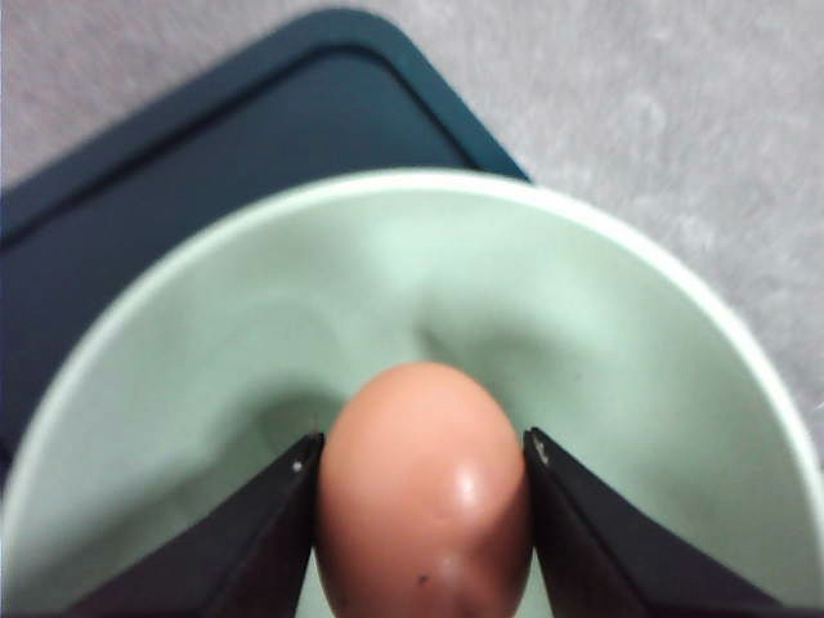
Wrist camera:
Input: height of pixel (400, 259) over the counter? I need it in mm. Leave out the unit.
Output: 44
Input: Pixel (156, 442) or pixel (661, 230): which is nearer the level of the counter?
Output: pixel (661, 230)
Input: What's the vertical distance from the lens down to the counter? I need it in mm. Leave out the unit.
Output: 164
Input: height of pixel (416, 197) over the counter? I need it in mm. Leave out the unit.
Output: 61
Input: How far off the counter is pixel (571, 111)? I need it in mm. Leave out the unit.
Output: 0
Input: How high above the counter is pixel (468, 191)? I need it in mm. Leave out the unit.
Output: 63
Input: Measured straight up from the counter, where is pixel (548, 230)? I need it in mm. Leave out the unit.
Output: 58
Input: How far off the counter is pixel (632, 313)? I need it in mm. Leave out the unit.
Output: 52
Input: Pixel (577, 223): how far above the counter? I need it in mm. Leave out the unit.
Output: 62
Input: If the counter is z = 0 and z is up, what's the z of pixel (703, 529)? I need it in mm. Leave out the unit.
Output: 46
